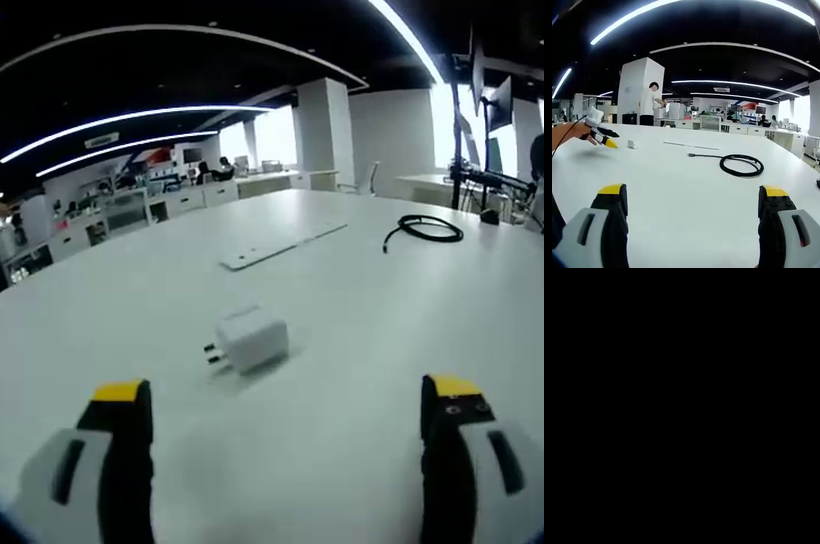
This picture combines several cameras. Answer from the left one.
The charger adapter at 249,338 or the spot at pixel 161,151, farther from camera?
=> spot at pixel 161,151
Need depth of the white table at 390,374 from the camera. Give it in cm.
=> 15.0
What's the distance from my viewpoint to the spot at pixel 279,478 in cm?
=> 9.4
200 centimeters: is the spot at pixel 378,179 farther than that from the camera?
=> yes
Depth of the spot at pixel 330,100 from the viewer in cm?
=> 341.2
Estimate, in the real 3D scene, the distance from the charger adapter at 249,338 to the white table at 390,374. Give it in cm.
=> 10.8
